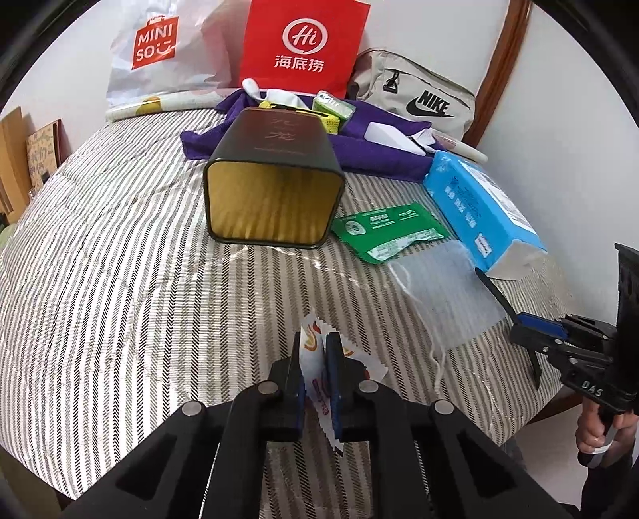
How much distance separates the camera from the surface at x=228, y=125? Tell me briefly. Depth: 0.194 metres.
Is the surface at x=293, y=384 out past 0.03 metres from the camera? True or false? True.
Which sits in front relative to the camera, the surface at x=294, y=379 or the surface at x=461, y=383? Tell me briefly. Looks like the surface at x=294, y=379.
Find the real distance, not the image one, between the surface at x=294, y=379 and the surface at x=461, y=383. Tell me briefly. Around 0.121 metres.
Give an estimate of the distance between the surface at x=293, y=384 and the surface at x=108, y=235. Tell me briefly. Estimated: 0.179 metres.
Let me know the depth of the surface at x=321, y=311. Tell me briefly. I'd say 0.144 metres.
